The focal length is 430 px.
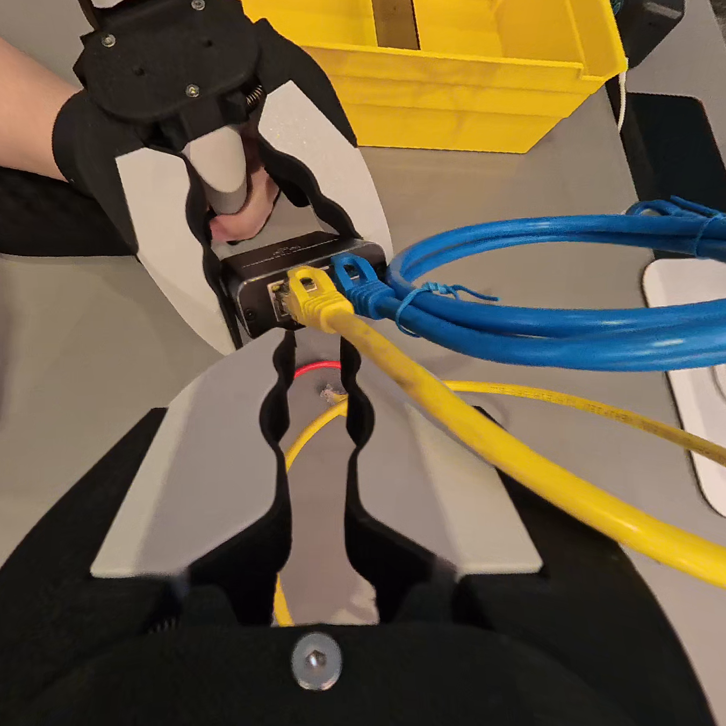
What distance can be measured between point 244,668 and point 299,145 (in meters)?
0.173

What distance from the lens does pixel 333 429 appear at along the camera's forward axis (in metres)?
0.314

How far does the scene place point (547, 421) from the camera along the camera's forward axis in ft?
1.177

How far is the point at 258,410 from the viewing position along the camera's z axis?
9.3cm

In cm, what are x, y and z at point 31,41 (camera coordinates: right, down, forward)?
(-27.0, -26.1, 32.6)

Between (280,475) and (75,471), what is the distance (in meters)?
0.258

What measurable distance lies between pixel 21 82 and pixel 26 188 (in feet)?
0.214

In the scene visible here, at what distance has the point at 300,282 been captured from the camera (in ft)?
0.433

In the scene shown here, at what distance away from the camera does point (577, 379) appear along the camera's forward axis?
0.376 m

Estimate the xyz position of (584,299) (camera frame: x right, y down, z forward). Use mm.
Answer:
(190, -55, 397)

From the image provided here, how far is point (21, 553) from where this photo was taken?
0.062m

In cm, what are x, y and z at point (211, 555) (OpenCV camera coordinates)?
(-2.3, 2.9, 6.4)

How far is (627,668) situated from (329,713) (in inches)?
1.46

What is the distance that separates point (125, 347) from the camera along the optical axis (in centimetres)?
29.0

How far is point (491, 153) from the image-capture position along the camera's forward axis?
1.355 ft

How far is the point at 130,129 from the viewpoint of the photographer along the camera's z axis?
16.4 cm

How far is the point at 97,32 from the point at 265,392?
17.9 cm
